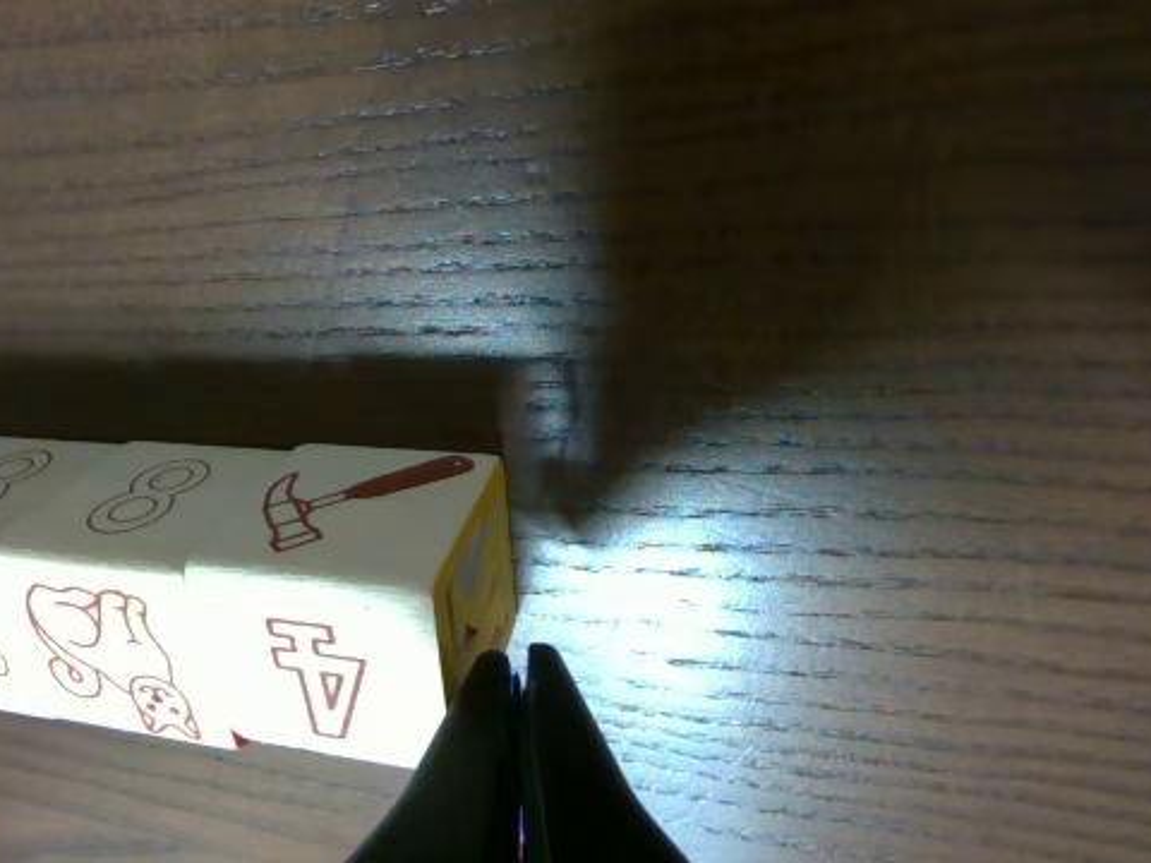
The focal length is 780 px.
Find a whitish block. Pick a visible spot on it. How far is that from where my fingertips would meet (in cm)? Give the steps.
Where the fingertips would meet: pixel (502, 714), depth: about 9.5 cm
Whitish block: pixel (353, 583), depth: about 8.2 cm
Ahead = object depth - fingertip depth = 8.2 - 9.5 = -1.3 cm
Right of the fingertips: about -1.6 cm
Down from the fingertips: about -1.9 cm
Distance = sqrt(ahead^2 + right^2 + down^2) = sqrt((-1.3)^2 + (-1.6)^2 + (-1.9)^2) = 2.8 cm
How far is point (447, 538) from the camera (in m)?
0.09
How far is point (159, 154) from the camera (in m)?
0.10
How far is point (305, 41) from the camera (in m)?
0.09
